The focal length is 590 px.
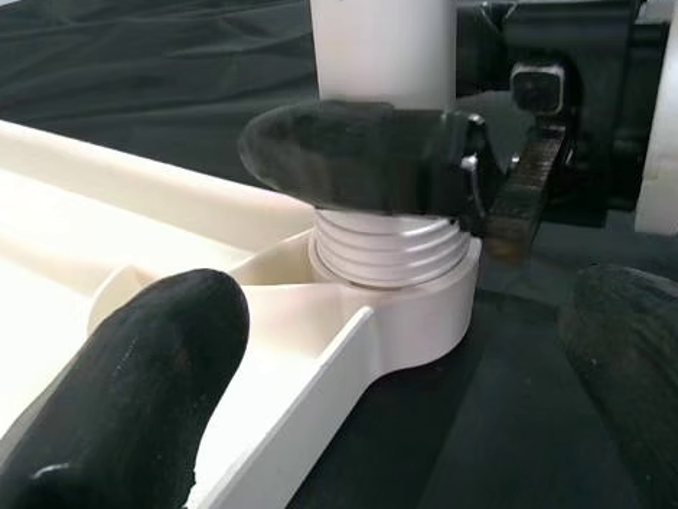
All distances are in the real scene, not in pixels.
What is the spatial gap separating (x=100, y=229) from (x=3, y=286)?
0.148ft

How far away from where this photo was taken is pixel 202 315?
87 millimetres

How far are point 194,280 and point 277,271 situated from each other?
0.126m

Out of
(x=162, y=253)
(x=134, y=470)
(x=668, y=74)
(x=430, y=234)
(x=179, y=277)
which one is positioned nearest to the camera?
(x=134, y=470)

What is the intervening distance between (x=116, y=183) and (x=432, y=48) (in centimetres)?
16.9

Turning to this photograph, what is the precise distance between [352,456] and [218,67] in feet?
1.136

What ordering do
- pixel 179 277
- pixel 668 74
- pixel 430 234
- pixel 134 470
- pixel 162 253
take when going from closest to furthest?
pixel 134 470, pixel 179 277, pixel 668 74, pixel 430 234, pixel 162 253

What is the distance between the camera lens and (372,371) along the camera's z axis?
205mm

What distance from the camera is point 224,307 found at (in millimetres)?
94

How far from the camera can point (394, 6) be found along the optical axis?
5.67 inches

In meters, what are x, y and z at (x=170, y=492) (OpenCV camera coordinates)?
(-0.020, 0.029, 0.072)

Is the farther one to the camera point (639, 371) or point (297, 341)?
point (297, 341)

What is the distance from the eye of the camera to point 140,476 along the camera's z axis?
2.51 inches

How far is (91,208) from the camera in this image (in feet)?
0.913

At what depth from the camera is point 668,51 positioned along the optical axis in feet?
0.408

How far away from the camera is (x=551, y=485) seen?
17.6cm

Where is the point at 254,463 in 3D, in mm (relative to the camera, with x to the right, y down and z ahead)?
(-22, 55, 154)

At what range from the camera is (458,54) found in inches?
6.54

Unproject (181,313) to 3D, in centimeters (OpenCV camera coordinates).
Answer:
(-2.2, 0.8, 8.2)

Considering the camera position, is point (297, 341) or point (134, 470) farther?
point (297, 341)

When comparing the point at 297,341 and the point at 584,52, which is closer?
the point at 584,52

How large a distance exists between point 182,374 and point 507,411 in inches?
5.85
